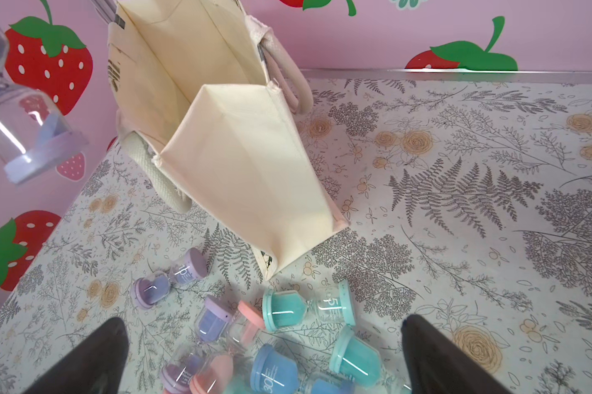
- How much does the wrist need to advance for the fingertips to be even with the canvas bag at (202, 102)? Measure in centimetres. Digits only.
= 14.5
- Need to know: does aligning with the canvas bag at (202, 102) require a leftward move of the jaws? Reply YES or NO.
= YES
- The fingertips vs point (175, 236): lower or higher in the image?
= lower
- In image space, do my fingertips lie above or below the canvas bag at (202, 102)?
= below
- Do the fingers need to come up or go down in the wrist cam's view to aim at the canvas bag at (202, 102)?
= up
